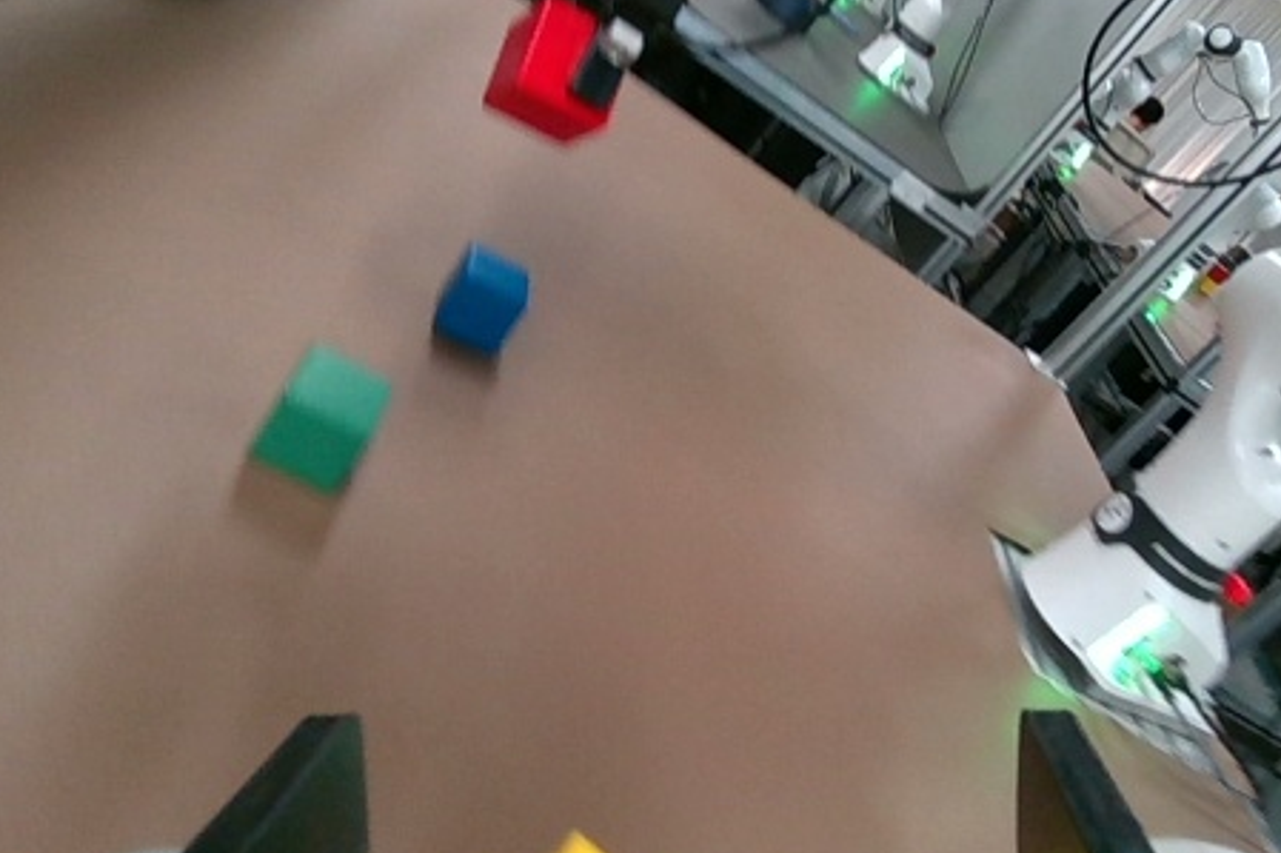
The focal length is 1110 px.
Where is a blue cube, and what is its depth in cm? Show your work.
Pixel: (480, 295)
Endpoints: (459, 350), (505, 258)
Size in the image = sqrt((505 - 459)^2 + (350 - 258)^2) = 103 px
Actual size: about 7.5 cm
Distance from the camera = focal length * actual size / size in the image = 1110 * 7.5 / 103 = 80.8 cm
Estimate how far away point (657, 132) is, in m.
1.47
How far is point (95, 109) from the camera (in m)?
0.74
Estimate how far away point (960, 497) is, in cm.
115.1
